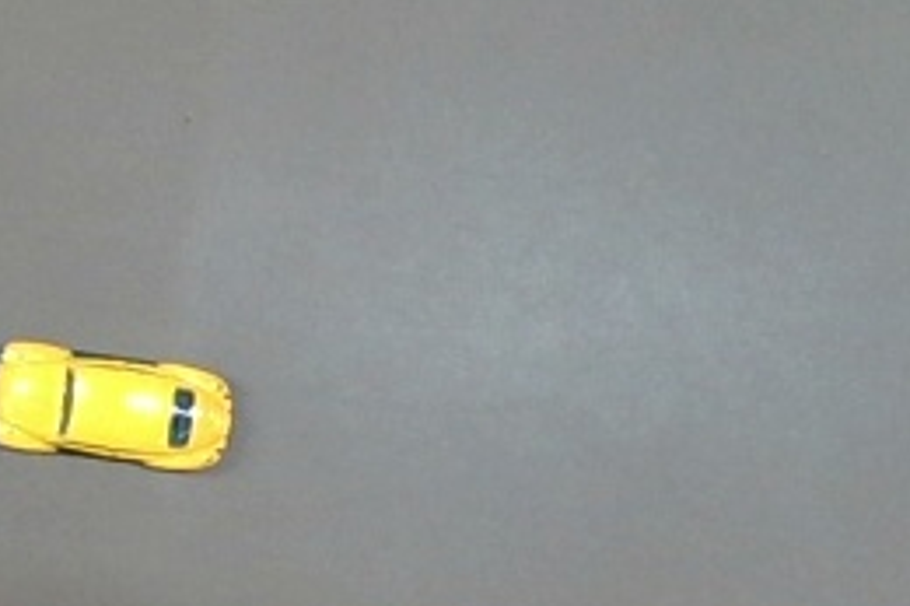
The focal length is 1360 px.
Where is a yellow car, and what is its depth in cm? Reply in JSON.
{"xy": [64, 401], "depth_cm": 57.3}
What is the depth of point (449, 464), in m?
0.617
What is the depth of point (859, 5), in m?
0.608
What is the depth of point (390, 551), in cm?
61.8
